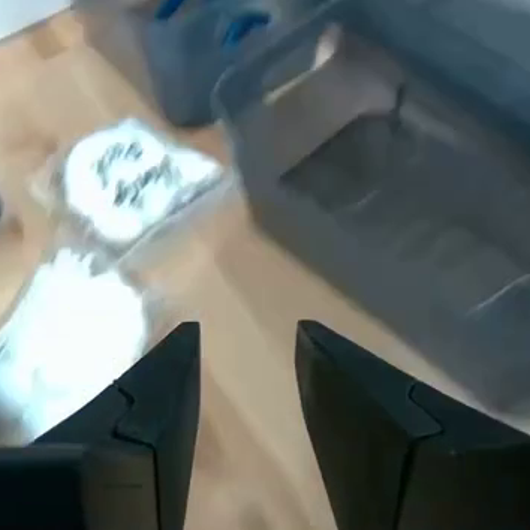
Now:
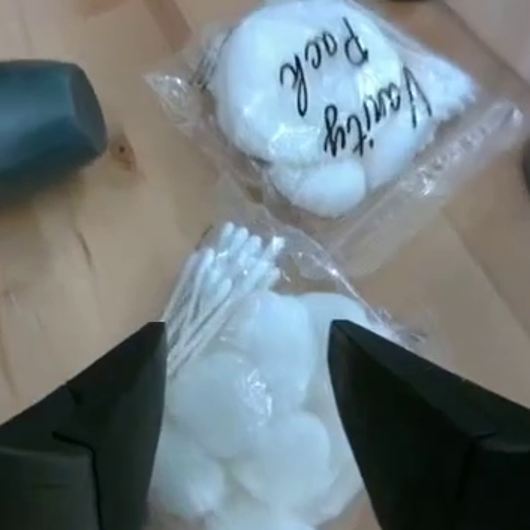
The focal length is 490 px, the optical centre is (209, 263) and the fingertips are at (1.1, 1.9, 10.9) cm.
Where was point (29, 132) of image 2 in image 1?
out of view
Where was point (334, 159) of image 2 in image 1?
[121, 207]
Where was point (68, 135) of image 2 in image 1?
out of view
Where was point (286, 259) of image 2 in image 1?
[93, 265]
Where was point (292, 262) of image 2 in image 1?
[96, 266]
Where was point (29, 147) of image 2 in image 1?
out of view
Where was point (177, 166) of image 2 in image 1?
[45, 230]
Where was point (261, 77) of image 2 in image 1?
[82, 168]
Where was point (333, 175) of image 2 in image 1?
[121, 216]
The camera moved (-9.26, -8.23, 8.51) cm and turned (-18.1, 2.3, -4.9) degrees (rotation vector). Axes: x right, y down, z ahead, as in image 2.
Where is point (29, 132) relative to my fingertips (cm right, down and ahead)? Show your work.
In image 1: out of view, so can't triangulate
Depth by eye ≈ 15.1 cm
Right of the camera = (x - centre x) × depth / focal length = (29 - 209) × 15.1 / 490 = -5.5 cm
Down from the camera = (y - centre y) × depth / focal length = (132 - 263) × 15.1 / 490 = -4.0 cm
From the fingertips = (right, down, depth) - fingertips = (-5.5, -4.0, 15.1) - (1.1, 1.9, 10.9) = (-6.6, -5.9, 4.2) cm
Between the fingers? no
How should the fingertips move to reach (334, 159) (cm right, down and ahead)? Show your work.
In image 1: (121, 207)
Lens distortion: small
Corrected for the turn = (121, 207) rotated by (18.1, -2.3, 4.9) degrees = (104, 28)
Parallax in x = 104 - 334 = -230 px
Pixels from centre = 104 - 209 = -105 px
Depth = (focal length × move right - pixels from centre × move ahead) / parallax = (490 × (-9.26) - (-105) × 8.51) / (-230) = (-4537.4 - (-893.55)) / (-230) = -3643.85 / (-230) = 15.8 cm
Right of the camera = (x - centre x) × depth / focal length = (334 - 209) × 15.8 / 490 = 4.0 cm
Down from the camera = (y - centre y) × depth / focal length = (159 - 263) × 15.8 / 490 = -3.4 cm
From the fingertips = (right, down, depth) - fingertips = (4.0, -3.4, 15.8) - (1.1, 1.9, 10.9) = (2.9, -5.3, 4.9) cm
Between the fingers? no
